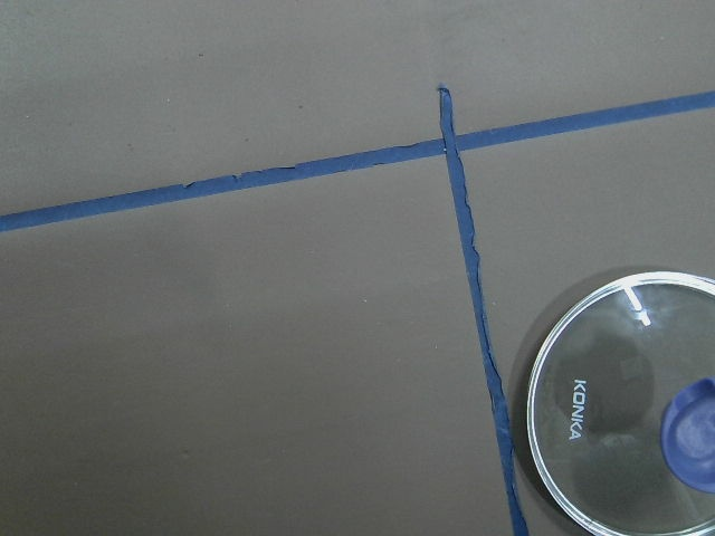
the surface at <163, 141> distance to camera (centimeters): 32.4
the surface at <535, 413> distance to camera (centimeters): 32.2
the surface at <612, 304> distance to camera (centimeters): 32.3
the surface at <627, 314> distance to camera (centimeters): 32.4
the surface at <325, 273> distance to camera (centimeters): 32.5
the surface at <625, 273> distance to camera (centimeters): 32.7
